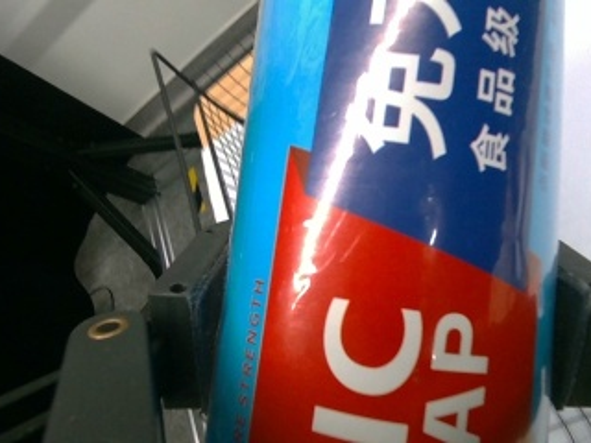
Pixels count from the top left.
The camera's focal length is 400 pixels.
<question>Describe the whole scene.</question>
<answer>A black gripper holds a shiny blue and red container with white lettering close to the camera. Behind it are a black wire basket or rack, a grey floor and a pale wall. A dark area fills much of the left side.</answer>
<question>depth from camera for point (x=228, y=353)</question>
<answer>Approximately 0.069 meters.</answer>
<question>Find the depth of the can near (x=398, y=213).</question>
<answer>Approximately 0.059 meters.</answer>
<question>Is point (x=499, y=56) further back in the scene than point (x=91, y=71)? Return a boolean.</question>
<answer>False</answer>
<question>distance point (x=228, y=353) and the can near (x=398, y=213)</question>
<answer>Approximately 0.037 meters.</answer>
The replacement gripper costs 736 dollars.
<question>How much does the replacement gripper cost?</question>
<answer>The replacement gripper costs 736 dollars.</answer>
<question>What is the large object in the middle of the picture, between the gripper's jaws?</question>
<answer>It is a shiny cylindrical container, like a can or bottle, with a printed label.</answer>
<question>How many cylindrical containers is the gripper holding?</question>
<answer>The gripper is holding one container.</answer>
